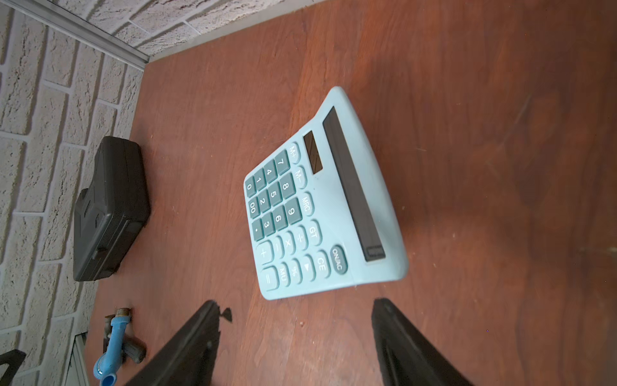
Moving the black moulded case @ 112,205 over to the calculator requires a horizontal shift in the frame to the right.
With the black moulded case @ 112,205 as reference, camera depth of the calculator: closer.
